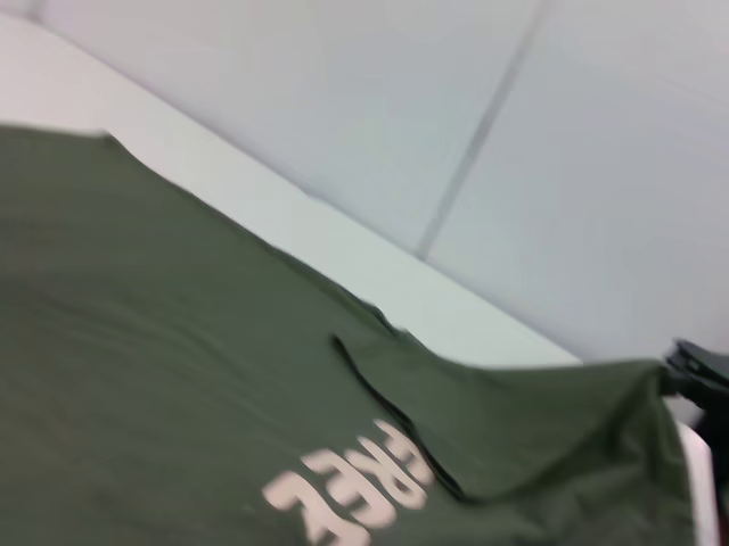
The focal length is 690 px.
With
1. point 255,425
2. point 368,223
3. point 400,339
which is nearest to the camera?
point 255,425

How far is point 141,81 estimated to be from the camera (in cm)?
113.0

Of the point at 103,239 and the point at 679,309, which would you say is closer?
the point at 103,239

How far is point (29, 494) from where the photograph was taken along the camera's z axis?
0.282 metres

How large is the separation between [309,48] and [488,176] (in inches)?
12.62

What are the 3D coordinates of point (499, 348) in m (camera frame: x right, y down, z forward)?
(0.154, 0.078, 0.753)

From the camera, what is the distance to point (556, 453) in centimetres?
53.7

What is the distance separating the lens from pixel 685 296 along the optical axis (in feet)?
2.690

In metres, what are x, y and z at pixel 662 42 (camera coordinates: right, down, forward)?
(0.348, -0.268, 0.800)

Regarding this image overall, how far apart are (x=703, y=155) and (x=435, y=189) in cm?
32.0

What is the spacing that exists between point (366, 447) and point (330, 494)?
0.061 metres

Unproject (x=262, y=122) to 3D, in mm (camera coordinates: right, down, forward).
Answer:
(-141, -232, 1040)

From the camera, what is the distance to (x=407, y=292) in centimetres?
78.3

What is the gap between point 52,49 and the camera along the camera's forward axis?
1.085 meters

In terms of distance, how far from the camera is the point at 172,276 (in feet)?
1.724

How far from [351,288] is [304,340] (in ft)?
0.639

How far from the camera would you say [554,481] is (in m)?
0.505

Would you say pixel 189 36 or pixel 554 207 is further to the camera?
pixel 189 36

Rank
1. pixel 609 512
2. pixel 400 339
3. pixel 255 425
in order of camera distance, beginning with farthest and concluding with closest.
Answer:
pixel 400 339 → pixel 609 512 → pixel 255 425

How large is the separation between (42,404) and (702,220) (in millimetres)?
731

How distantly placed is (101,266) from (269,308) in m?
0.125

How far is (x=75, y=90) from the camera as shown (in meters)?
0.925

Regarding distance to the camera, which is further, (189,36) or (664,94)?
(189,36)
